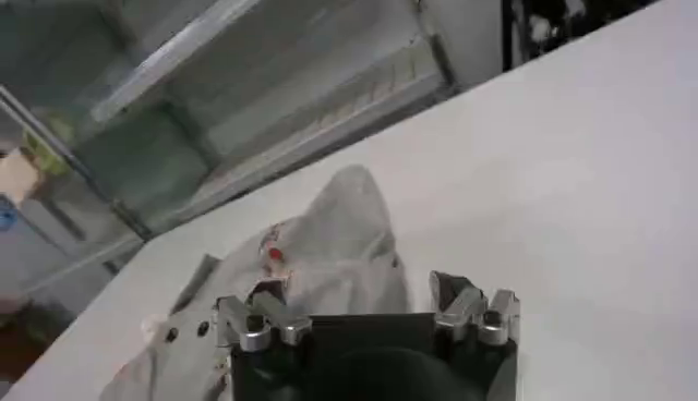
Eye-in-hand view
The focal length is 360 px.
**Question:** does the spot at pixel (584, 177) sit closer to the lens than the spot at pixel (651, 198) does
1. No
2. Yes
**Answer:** 1.

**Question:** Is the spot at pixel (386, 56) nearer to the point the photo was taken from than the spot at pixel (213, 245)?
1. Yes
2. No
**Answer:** 2.

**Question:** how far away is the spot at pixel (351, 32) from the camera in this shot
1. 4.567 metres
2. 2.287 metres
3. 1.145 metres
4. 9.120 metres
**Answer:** 3.

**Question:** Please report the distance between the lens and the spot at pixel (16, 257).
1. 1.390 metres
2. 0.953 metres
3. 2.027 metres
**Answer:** 3.

